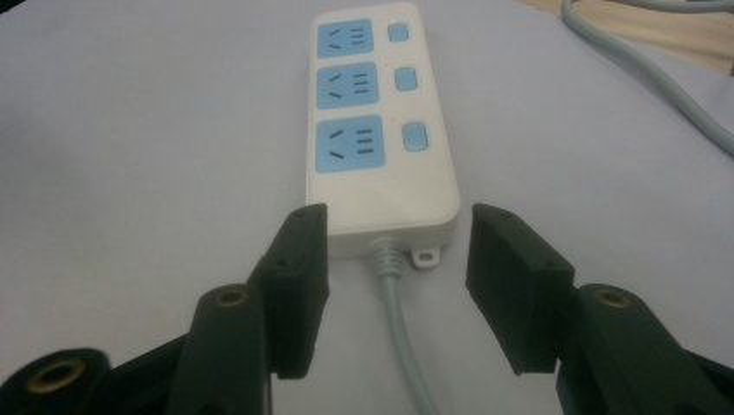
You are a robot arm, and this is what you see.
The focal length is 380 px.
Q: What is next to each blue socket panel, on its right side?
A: A small blue switch
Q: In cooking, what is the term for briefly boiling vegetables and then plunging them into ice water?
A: Blanching
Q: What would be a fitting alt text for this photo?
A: A robot gripper reaches toward a white and blue power strip on a pale surface.
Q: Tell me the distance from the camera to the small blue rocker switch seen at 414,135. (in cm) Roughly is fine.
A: 19
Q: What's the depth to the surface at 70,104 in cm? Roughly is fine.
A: 27
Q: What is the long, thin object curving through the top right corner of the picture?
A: A grey cable
